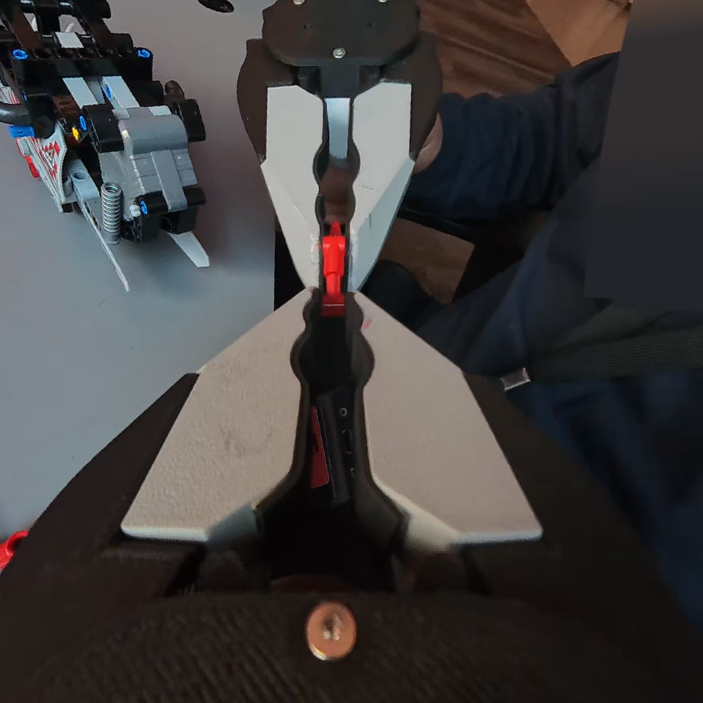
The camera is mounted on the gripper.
Identify the one closer to the camera: the point at (430, 267) or the point at (631, 569). Reply in plain English. From the camera's viewpoint, the closer of the point at (430, 267) and the point at (631, 569) is the point at (631, 569).
Need to know the nearer one: the point at (153, 184) or the point at (429, 542). Reply in plain English. The point at (153, 184) and the point at (429, 542) differ in depth, and the closer of them is the point at (429, 542).
Estimate the camera's range to the point at (407, 263). (Unit: cm) Reply in plain English. From where the picture was taken, the point at (407, 263) is about 138.6 centimetres away.
how much farther is the point at (450, 21) compared to the point at (412, 416)
(Unit: cm) Reply in plain English. The additional distance from the camera to the point at (450, 21), beyond the point at (412, 416), is 271.6 centimetres.
Distance of the point at (153, 184) relative to the point at (407, 263)? (Unit: cm) Reply in plain English. The vector from the point at (407, 263) to the point at (153, 184) has a length of 127.8 centimetres.
